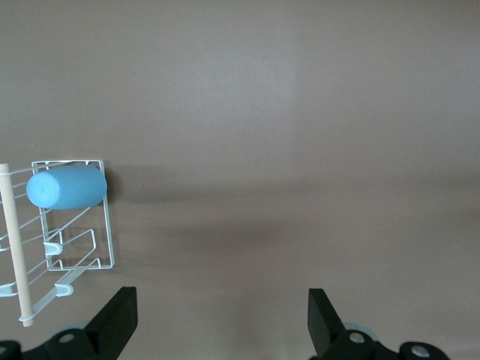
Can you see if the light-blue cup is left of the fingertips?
yes
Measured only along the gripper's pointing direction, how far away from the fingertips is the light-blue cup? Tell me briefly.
30.3 centimeters from the fingertips.
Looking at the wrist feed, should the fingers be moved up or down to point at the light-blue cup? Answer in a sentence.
Camera frame says up.
